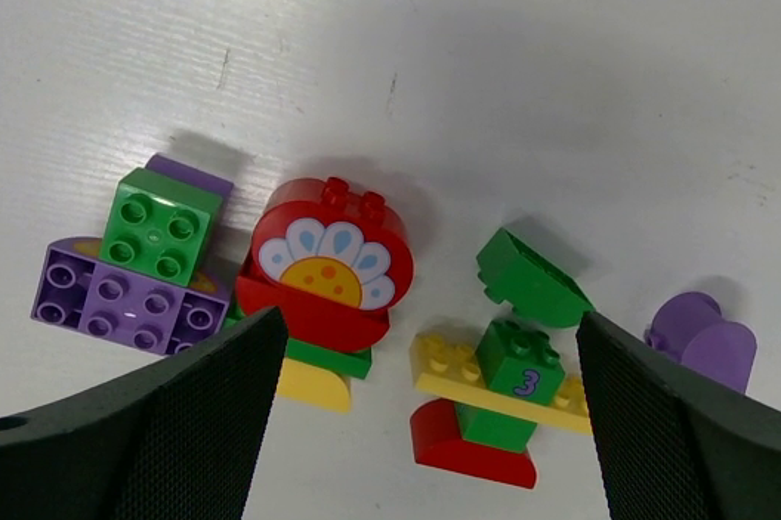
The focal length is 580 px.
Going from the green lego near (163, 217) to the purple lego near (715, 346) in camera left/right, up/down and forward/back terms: 22.2 centimetres right, 5.6 centimetres down and 6.6 centimetres forward.
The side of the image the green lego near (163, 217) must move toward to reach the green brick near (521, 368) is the right.
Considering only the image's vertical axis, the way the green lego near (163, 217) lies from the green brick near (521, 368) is up.
